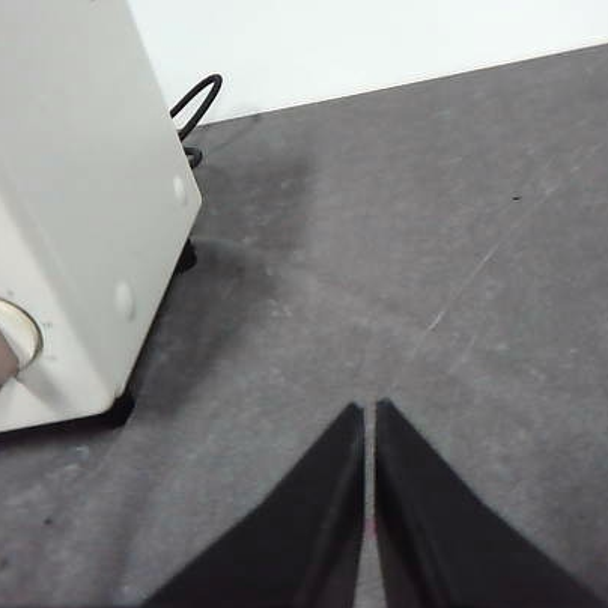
jaw tips to the grey felt-like table cover near (569, 255) forward along the gripper's axis	0.25 meters
the grey felt-like table cover near (569, 255) left/right of gripper	right
